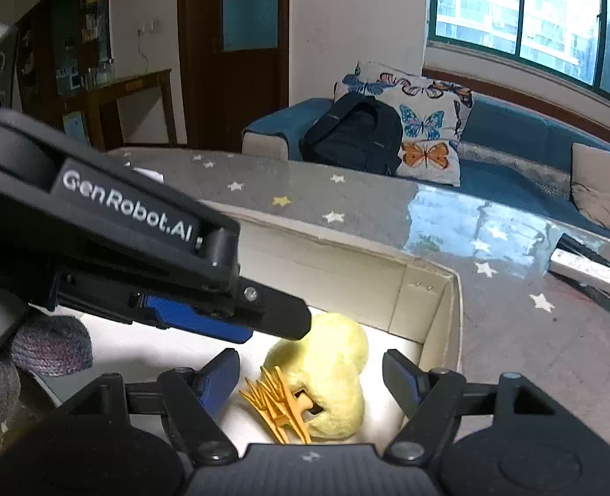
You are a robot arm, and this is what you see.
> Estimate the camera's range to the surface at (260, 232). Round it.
Looks like 25 centimeters.
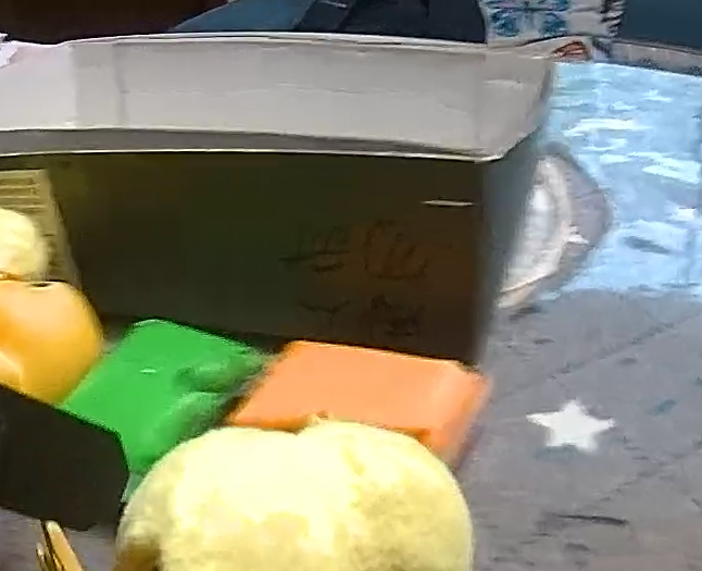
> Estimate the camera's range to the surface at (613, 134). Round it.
Looks like 48 centimeters.
